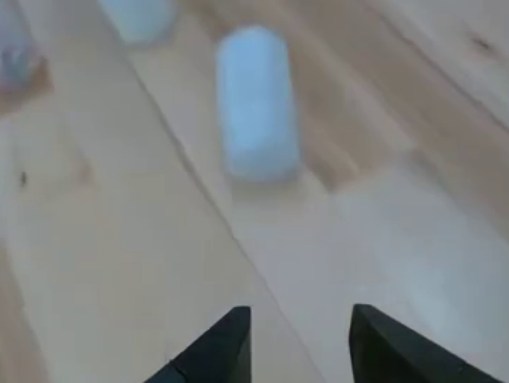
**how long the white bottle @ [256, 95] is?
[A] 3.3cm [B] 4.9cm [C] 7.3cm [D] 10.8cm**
[C] 7.3cm

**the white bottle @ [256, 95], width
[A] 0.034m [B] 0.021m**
[A] 0.034m

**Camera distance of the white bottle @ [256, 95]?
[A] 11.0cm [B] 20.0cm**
[B] 20.0cm

